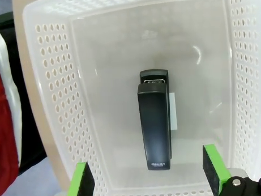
Query: The black stapler at (155, 124): how long in cm? Number only.
Result: 11.8
Query: What width must the gripper clear to close on the black stapler at (155, 124) in cm? Number only.
Result: 2.9
Query: From the camera, how far is the black stapler at (155, 124) in cm? Number only.
Result: 20.5
